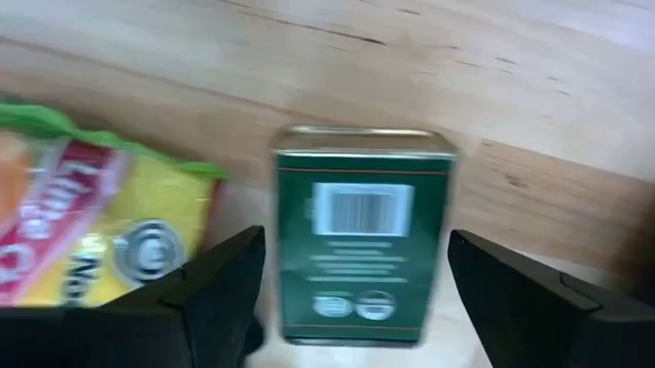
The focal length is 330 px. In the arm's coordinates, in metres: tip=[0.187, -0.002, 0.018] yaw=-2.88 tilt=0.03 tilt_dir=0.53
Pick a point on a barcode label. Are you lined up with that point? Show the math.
Barcode label: pixel (364, 210)
Where the gripper would land: (358, 233)
Error right in the image ≈ 0.001 m
Error up in the image ≈ 0.009 m
Image right, in the arm's axes = (cos(yaw), sin(yaw)) = (cos(-2.88), sin(-2.88)) = (-0.966, -0.259)
Image up, in the arm's axes = (-sin(yaw), cos(yaw)) = (0.259, -0.966)
Move = error right · image right + error up · image up = 0.001 · (-0.966, -0.259) + 0.009 · (0.259, -0.966) = (0.001, -0.009) m
New position = tip + move = (0.187, -0.002) + (0.001, -0.009) = (0.188, -0.011) m
Length of the move = √(0.001² + (-0.009)²) = 0.009 m
Lined up (within 0.02 m)? 0.009 < 0.02, so yes
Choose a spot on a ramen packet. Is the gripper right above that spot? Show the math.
Ramen packet: pixel (105, 202)
Where the gripper would land: (358, 233)
Error right in the image ≈ -0.087 m
Error up in the image ≈ 0.010 m
Image right, in the arm's axes = (cos(yaw), sin(yaw)) = (cos(-2.88), sin(-2.88)) = (-0.966, -0.259)
Image up, in the arm's axes = (-sin(yaw), cos(yaw)) = (0.259, -0.966)
Move = error right · image right + error up · image up = -0.087 · (-0.966, -0.259) + 0.010 · (0.259, -0.966) = (0.087, 0.013) m
New position = tip + move = (0.187, -0.002) + (0.087, 0.013) = (0.274, 0.011) m
Length of the move = √(0.087² + 0.013²) = 0.088 m
Lined up (within 0.02 m)? 0.088 ≥ 0.02, so no
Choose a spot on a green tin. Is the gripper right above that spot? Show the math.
Green tin: pixel (364, 177)
Where the gripper would land: (358, 233)
Error right in the image ≈ 0.001 m
Error up in the image ≈ 0.020 m
Image right, in the arm's axes = (cos(yaw), sin(yaw)) = (cos(-2.88), sin(-2.88)) = (-0.966, -0.259)
Image up, in the arm's axes = (-sin(yaw), cos(yaw)) = (0.259, -0.966)
Move = error right · image right + error up · image up = 0.001 · (-0.966, -0.259) + 0.020 · (0.259, -0.966) = (0.004, -0.020) m
New position = tip + move = (0.187, -0.002) + (0.004, -0.020) = (0.191, -0.022) m
Length of the move = √(0.004² + (-0.020)²) = 0.02040 m
Lined up (within 0.02 m)? 0.02040 ≥ 0.02, so no
